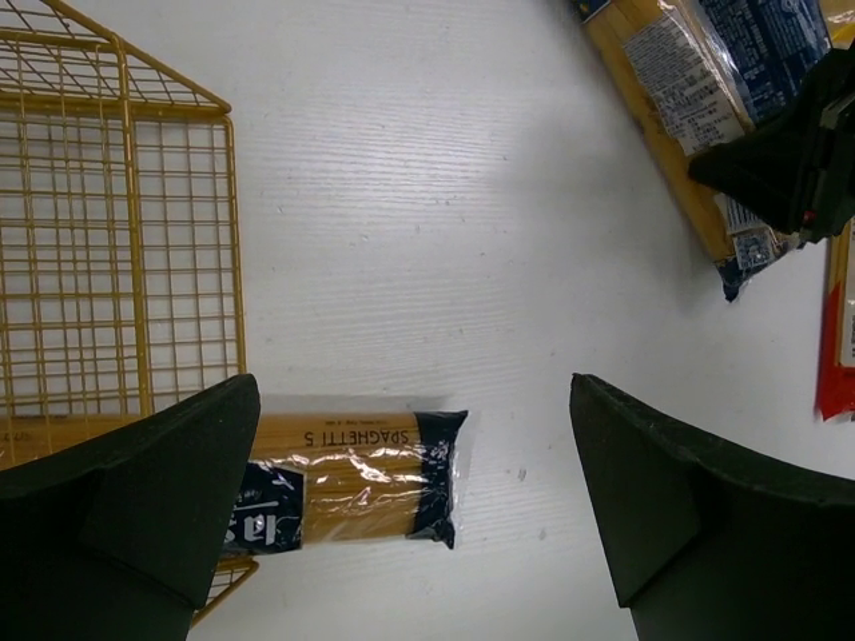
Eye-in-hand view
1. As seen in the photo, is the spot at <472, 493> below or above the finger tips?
below
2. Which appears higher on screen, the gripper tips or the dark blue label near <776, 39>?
the dark blue label near <776, 39>
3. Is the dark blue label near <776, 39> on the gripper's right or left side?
right
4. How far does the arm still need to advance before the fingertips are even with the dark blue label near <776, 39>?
0.299 m
